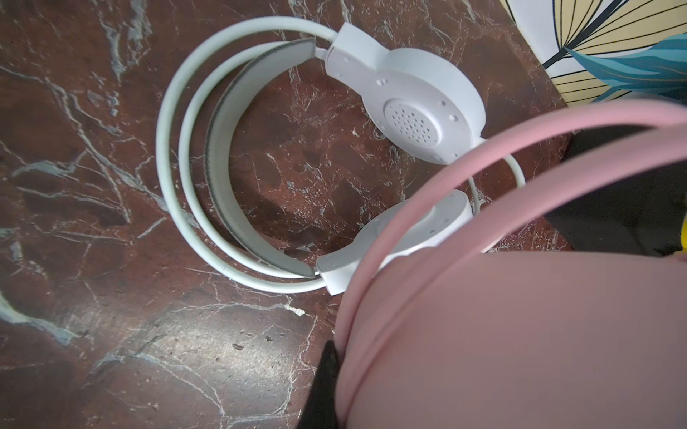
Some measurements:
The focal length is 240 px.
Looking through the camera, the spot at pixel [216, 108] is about 14.5 centimetres away.
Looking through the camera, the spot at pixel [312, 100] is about 21.3 centimetres away.
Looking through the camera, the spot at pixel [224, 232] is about 19.5 centimetres away.
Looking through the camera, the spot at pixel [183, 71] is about 14.2 centimetres away.
